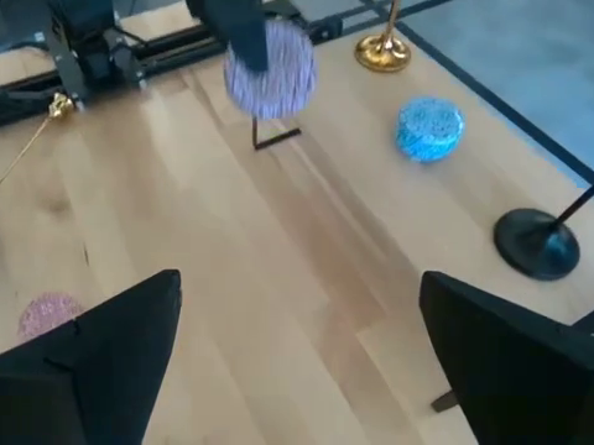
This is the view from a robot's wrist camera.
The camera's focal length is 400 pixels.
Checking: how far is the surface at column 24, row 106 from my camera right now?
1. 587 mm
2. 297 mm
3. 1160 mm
1
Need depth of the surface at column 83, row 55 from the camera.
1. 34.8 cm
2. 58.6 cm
2
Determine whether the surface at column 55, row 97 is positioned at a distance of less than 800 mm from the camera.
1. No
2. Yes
2
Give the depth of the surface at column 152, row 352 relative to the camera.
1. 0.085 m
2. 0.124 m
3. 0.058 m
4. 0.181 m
1
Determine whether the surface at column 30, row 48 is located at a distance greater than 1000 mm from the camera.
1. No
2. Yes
1
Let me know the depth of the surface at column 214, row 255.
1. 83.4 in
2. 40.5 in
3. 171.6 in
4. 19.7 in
4
